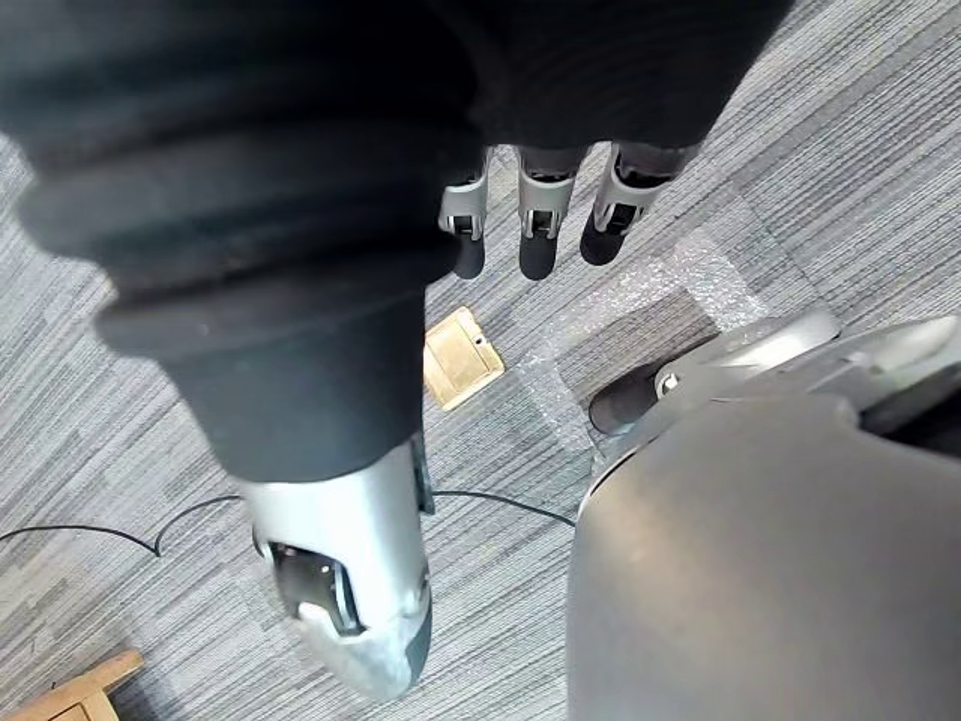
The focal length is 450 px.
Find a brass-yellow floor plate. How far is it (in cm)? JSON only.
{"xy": [461, 361], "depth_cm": 61.4}
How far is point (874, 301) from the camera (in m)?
0.48
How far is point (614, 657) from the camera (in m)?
0.09
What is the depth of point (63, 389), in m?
0.84
